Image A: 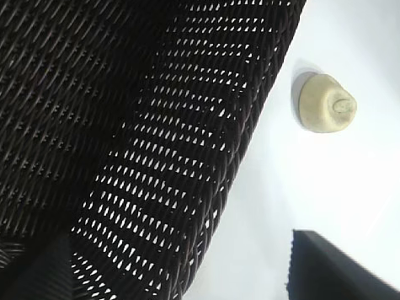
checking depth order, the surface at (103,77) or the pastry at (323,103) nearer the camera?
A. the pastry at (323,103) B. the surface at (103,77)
B
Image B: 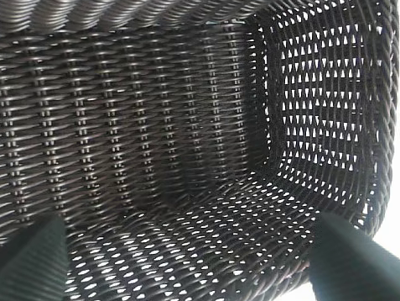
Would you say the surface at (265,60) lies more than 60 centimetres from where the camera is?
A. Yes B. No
B
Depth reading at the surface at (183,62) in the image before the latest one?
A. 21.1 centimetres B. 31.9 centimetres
B
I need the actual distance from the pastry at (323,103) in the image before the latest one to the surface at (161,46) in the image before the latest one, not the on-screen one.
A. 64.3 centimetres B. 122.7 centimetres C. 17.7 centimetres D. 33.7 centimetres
C
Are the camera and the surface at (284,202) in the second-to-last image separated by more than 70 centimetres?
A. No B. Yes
A
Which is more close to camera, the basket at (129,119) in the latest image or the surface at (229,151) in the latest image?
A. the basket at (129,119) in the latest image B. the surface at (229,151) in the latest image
A
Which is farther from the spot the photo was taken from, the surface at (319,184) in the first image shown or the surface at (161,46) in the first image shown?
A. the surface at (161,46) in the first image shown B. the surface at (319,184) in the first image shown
B
